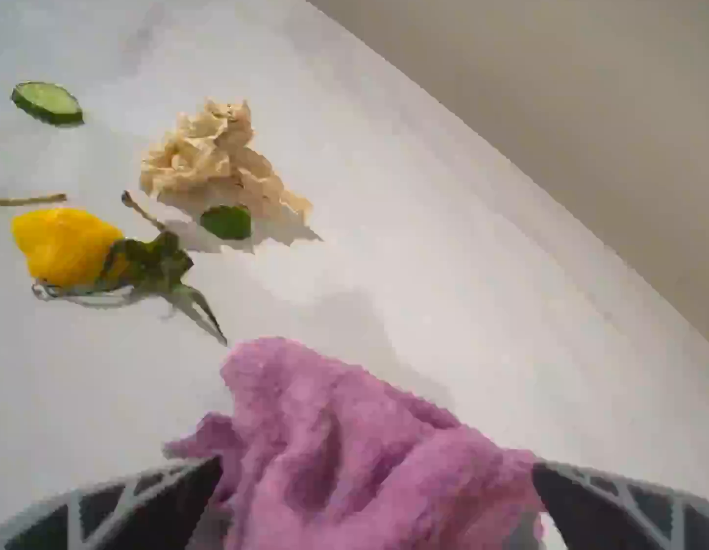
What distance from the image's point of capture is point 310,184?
0.947ft

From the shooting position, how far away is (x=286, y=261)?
21.6cm

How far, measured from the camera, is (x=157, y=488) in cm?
8.1

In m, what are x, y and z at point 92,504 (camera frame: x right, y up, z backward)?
(-0.045, -0.038, -0.074)

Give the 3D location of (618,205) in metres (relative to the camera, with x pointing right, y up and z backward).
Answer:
(0.521, 0.147, -0.911)

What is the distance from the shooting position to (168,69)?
29.9 centimetres

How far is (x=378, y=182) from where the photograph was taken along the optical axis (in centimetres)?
35.7

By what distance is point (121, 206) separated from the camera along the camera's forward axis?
182 millimetres

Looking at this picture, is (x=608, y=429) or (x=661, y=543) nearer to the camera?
(x=661, y=543)

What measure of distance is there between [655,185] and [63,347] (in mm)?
1020

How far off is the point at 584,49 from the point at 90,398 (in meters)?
0.966

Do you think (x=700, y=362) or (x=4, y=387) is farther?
(x=700, y=362)

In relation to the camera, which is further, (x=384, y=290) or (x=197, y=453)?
(x=384, y=290)

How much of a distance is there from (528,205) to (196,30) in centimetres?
43.2

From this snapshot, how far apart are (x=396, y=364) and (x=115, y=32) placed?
274mm

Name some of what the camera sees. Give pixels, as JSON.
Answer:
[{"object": "cloth", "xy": [343, 533]}]

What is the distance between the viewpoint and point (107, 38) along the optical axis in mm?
286

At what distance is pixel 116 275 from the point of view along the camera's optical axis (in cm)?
15.1
